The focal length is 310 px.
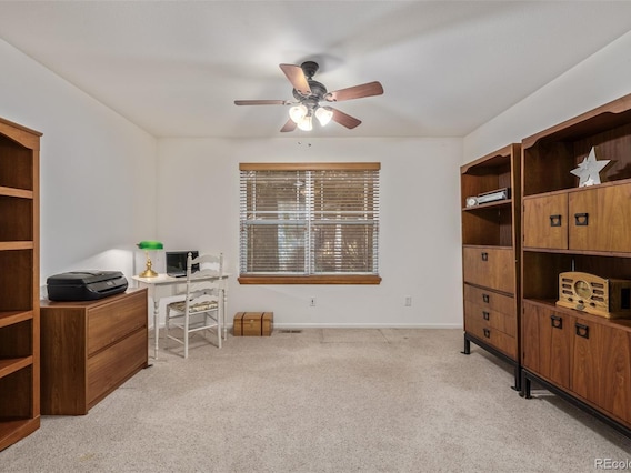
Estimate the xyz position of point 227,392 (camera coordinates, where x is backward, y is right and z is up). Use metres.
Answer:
(-2.41, -0.70, -1.23)

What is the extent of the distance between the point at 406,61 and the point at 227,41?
4.29 ft

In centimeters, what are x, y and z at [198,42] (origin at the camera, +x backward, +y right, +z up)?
(-208, -80, 132)

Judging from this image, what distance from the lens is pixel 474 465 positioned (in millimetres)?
1662

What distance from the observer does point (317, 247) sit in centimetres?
415

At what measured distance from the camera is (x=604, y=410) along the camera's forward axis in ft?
5.82

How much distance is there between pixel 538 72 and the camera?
8.34 ft

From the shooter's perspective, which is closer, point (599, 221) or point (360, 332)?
point (599, 221)

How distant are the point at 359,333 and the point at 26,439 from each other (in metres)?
3.08

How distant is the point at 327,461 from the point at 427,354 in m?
1.88

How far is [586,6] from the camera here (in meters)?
1.80

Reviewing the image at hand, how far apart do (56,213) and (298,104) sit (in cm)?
218

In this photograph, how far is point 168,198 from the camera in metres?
4.10

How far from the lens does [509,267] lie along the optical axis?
2.58m

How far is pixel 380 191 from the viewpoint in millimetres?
4146

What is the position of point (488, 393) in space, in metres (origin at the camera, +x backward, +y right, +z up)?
(-2.44, 1.35, -1.23)

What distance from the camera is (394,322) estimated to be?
413 cm

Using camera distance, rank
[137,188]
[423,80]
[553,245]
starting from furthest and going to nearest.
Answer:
[137,188], [423,80], [553,245]

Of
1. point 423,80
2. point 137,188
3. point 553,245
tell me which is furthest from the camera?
point 137,188

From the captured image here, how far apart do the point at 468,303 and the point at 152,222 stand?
153 inches

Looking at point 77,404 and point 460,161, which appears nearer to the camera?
point 77,404

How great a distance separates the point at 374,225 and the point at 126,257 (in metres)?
3.05
